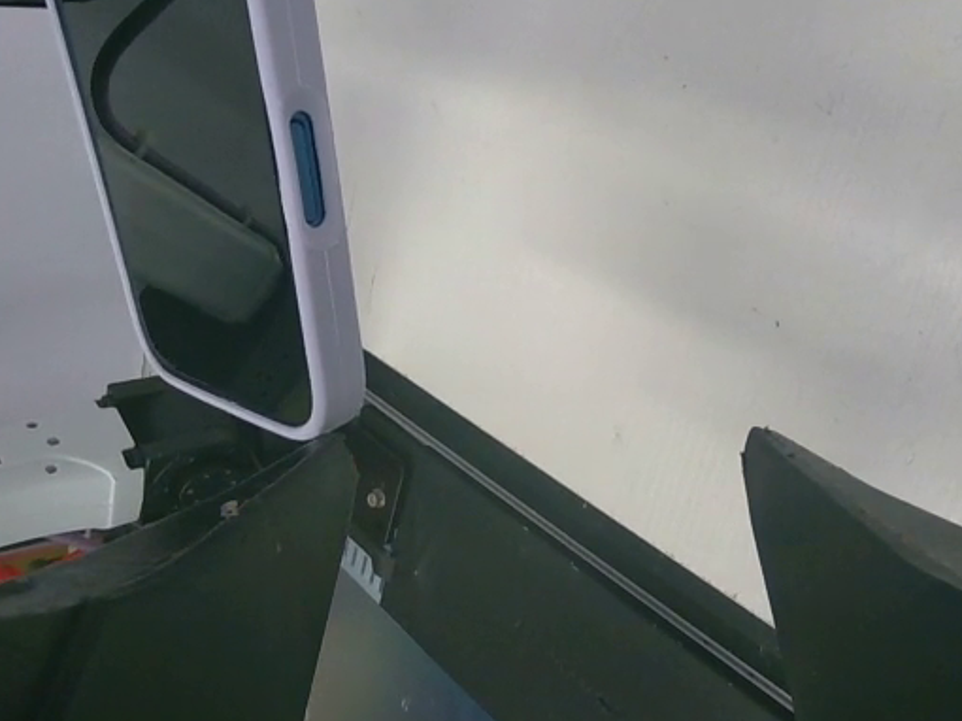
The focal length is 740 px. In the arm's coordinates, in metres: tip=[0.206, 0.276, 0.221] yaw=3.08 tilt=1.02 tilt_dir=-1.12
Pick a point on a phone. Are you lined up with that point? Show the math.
Phone: at (189, 19)
Where the gripper would land, going straight down: (860, 382)
Gap right in the image ≈ -0.034 m
Gap up in the image ≈ 0.077 m
Image right, in the arm's axes = (cos(yaw), sin(yaw)) = (cos(3.08), sin(3.08)) = (-0.998, 0.062)
Image up, in the arm's axes = (-sin(yaw), cos(yaw)) = (-0.062, -0.998)
Move = gap right × image right + gap up × image up = -0.034 × (-0.998, 0.062) + 0.077 × (-0.062, -0.998) = (0.029, -0.079) m
Goal = tip + move = (0.206, 0.276) + (0.029, -0.079) = (0.235, 0.197) m
Length of the move = √(0.029² + (-0.079)²) = 0.084 m
Lined up (within 0.02 m)? 0.084 ≥ 0.02, so no
